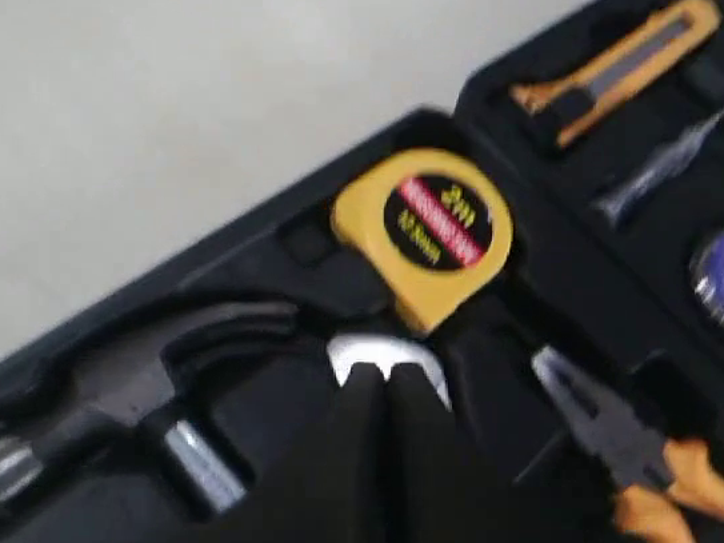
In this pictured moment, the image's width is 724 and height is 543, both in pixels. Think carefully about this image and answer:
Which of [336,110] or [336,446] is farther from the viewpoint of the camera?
[336,110]

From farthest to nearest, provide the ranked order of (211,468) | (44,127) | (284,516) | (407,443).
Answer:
1. (44,127)
2. (211,468)
3. (407,443)
4. (284,516)

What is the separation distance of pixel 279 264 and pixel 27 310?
0.270 feet

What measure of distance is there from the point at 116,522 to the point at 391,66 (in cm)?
20.5

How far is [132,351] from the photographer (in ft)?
0.636

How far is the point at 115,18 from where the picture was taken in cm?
26.4

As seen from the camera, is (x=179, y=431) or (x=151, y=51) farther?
(x=151, y=51)

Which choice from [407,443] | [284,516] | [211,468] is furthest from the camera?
[211,468]

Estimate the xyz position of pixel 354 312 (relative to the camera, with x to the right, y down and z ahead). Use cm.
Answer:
(-0.3, 1.3, 21.3)

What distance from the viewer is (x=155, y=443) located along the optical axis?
0.189 m

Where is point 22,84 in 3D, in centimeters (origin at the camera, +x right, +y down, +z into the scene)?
(-12.6, -6.9, 24.5)

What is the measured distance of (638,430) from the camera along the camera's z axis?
227 millimetres

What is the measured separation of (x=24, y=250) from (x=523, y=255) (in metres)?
0.171

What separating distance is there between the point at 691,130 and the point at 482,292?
13.2 cm

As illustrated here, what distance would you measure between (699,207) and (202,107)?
8.01 inches

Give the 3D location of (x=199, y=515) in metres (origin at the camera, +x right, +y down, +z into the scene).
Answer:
(-0.044, 0.067, 0.184)

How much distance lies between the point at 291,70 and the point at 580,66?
0.126 meters

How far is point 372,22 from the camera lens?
293mm

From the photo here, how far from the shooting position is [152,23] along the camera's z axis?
26.7 cm

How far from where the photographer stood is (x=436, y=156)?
23.8 centimetres

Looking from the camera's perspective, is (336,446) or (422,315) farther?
(422,315)

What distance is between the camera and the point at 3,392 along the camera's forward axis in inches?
7.13

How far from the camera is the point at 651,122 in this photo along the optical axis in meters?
0.279
